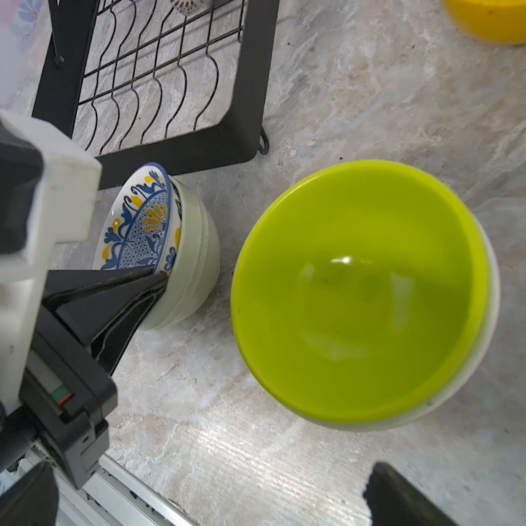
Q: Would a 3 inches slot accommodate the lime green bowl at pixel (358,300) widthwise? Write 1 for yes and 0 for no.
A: 0
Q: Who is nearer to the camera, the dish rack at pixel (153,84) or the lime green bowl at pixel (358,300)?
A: the lime green bowl
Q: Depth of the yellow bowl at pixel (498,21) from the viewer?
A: 6.8 inches
